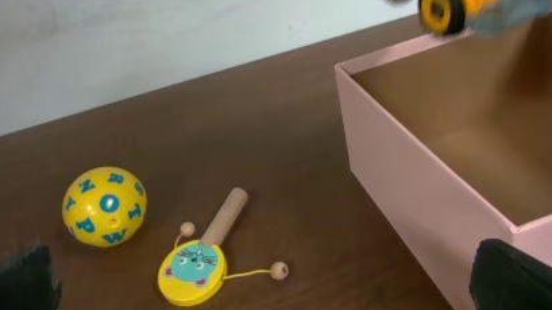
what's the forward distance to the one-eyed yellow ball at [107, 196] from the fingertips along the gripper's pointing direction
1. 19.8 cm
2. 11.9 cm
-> 1
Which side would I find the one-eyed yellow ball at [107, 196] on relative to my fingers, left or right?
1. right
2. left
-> 2
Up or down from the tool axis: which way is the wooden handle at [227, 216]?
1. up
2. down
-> 2
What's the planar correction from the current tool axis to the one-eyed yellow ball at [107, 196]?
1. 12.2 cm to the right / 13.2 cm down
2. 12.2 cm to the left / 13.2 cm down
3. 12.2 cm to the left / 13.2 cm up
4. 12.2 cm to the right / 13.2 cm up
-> 2
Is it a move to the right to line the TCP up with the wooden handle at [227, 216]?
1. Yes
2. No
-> 2
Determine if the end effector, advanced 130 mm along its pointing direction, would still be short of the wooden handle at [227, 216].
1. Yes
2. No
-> 1
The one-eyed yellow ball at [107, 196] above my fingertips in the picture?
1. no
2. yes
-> 2
